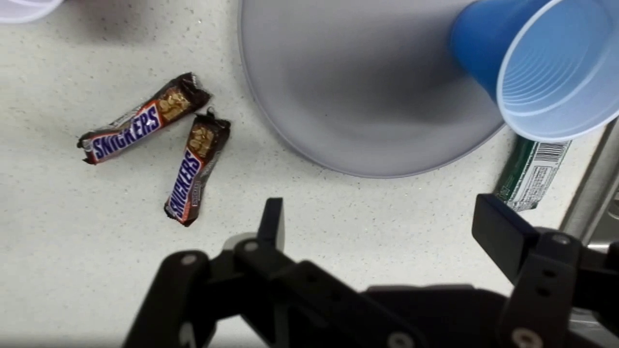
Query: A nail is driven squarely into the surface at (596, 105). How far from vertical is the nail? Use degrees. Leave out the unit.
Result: 63
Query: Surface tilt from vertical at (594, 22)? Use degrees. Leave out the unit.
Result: 21
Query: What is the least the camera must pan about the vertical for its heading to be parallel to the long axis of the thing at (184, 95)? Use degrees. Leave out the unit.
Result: 64
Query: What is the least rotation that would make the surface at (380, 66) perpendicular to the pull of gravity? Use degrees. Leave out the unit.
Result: 1
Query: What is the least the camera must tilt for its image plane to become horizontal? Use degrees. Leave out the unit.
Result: 30
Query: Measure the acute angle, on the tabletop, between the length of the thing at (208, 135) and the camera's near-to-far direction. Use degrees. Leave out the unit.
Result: 27
